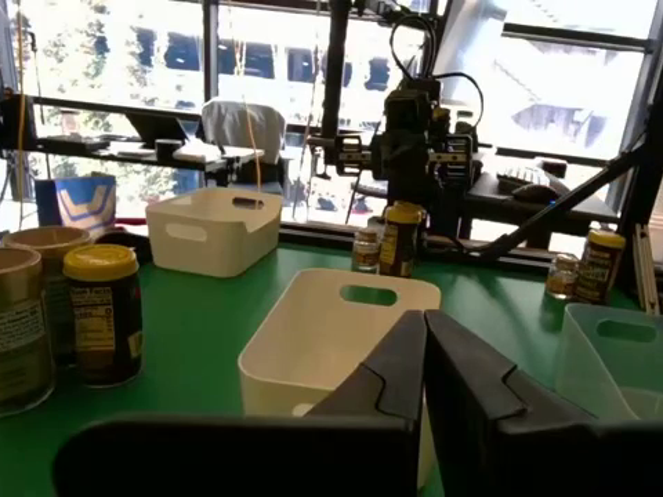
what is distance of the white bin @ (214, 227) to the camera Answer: I'd estimate 22.3 inches.
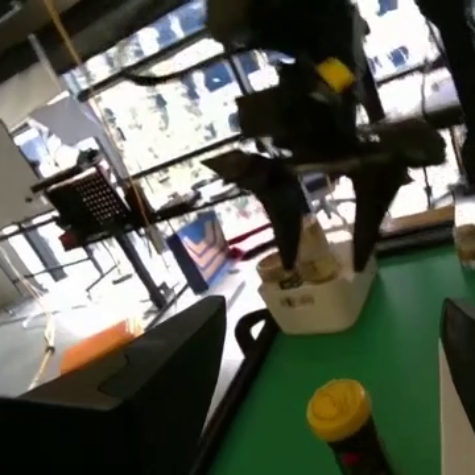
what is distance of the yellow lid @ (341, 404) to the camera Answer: I'd estimate 12.7 inches.
